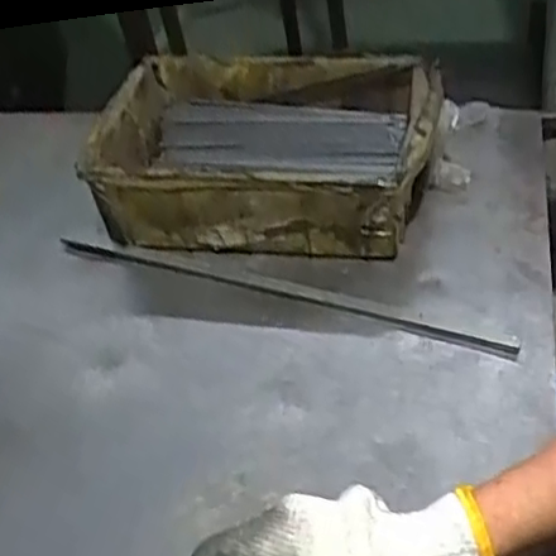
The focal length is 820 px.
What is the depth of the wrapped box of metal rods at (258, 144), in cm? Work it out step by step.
Opposite edges: (83, 146), (433, 162)
Physical size: about 27.8 cm
Apparent size = sqrt((433 - 83)^2 + (162 - 146)^2) = 350 px
Depth = focal length * physical size / apparent size = 820 * 27.8 / 350 = 65.1 cm
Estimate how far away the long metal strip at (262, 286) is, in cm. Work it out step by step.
Opposite edges: (64, 238), (519, 348)
Physical size: about 33.5 cm
Apparent size = sqrt((519 - 64)^2 + (348 - 238)^2) = 468 px
Depth = focal length * physical size / apparent size = 820 * 33.5 / 468 = 58.7 cm
